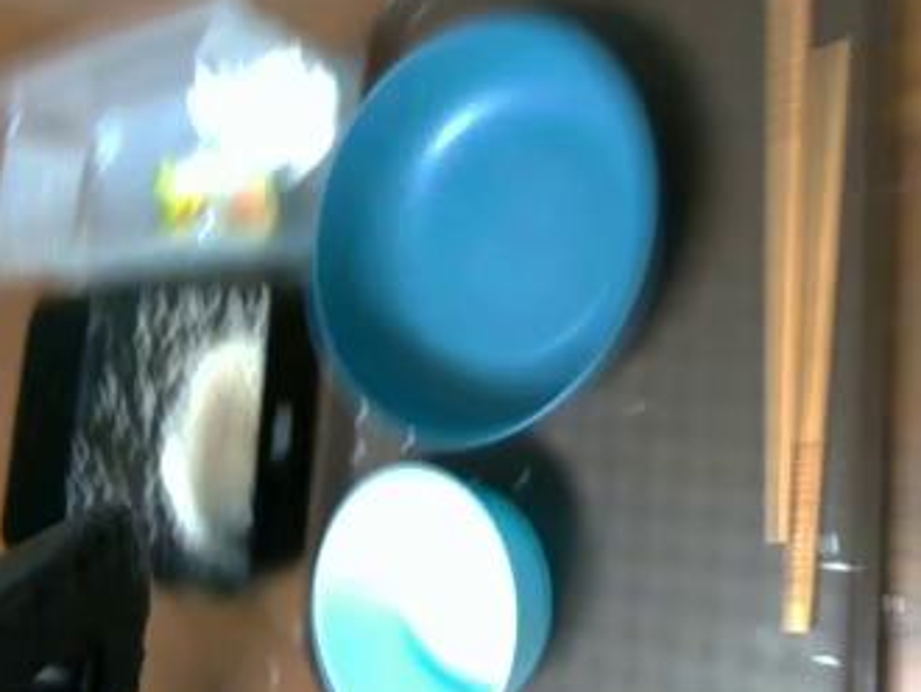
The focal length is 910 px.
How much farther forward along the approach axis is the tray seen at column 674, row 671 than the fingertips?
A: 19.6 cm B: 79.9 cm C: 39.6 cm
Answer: A
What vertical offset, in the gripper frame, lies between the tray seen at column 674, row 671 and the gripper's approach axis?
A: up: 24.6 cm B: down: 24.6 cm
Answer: B
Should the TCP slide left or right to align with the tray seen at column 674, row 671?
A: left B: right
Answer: B
